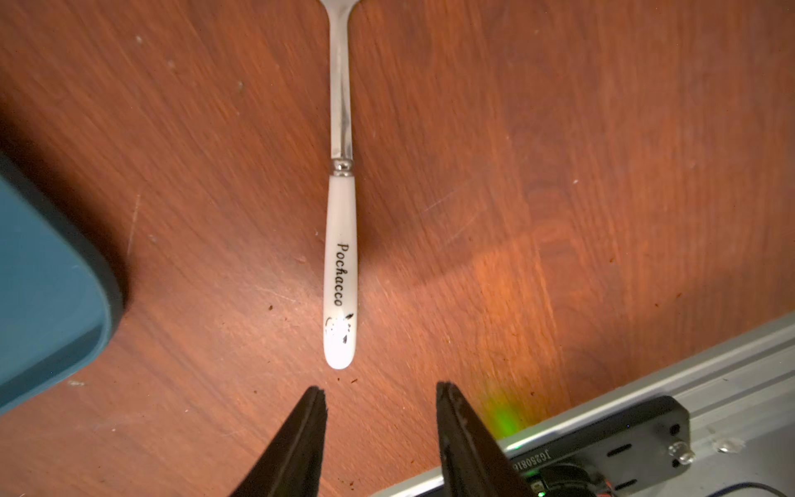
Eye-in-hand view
What is the current distance between the fingertips and the white-handled spoon at pixel (340, 271) (m)?
0.047 meters

What offset, measured in the gripper's frame, separates the fingertips from the blue tray at pixel (62, 306) (m)?
Left 0.128 meters, up 0.019 meters and forward 0.024 meters

